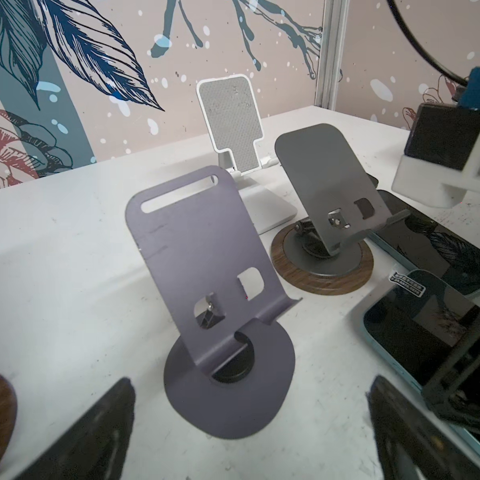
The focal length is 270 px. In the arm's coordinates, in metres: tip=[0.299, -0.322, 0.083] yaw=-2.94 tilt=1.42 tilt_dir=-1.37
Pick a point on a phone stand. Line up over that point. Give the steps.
Phone stand: pixel (225, 95)
Spot straight below the gripper: (252, 466)
Gap right in the image ≈ -0.023 m
Gap up in the image ≈ 0.261 m
Image right, in the arm's axes = (cos(yaw), sin(yaw)) = (cos(-2.94), sin(-2.94)) = (-0.980, -0.200)
Image up, in the arm's axes = (-sin(yaw), cos(yaw)) = (0.200, -0.980)
Move = gap right * image right + gap up * image up = -0.023 * (-0.980, -0.200) + 0.261 * (0.200, -0.980) = (0.075, -0.251) m
Goal = tip + move = (0.299, -0.322) + (0.075, -0.251) = (0.374, -0.573) m
Length of the move = sqrt(0.075^2 + (-0.251)^2) = 0.262 m
Lined up before the move (within 0.02 m)? 0.262 >= 0.02, so no
